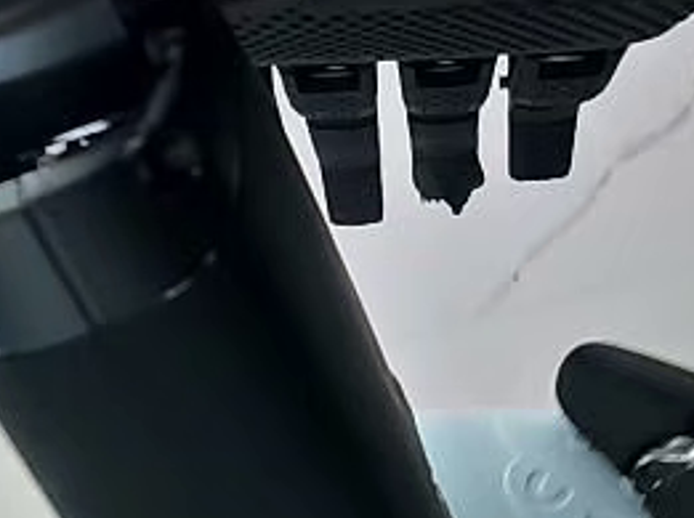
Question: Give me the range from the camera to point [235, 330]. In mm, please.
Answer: ~70 mm

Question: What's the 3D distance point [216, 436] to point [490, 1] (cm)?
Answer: ~4.5 cm

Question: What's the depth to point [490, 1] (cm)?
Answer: ~6.8 cm

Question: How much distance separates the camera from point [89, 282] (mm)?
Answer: ~65 mm

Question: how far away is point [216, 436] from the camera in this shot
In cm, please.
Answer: ~7.2 cm

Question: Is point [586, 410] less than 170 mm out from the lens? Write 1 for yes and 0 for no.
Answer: 1

